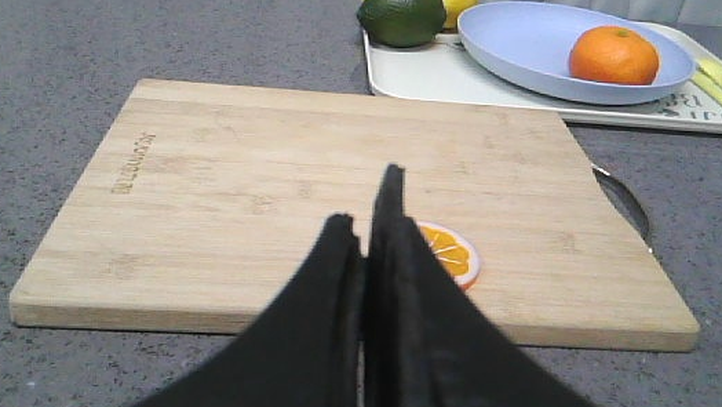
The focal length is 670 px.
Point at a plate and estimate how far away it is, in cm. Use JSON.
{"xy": [521, 40], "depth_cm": 73.7}
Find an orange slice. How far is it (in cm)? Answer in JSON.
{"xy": [456, 254], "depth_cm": 36.1}
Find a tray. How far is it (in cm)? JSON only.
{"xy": [436, 72], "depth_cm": 63.7}
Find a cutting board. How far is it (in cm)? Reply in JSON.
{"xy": [200, 203], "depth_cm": 38.3}
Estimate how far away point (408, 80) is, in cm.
61.0
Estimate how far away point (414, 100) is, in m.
0.54
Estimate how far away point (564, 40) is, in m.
0.74
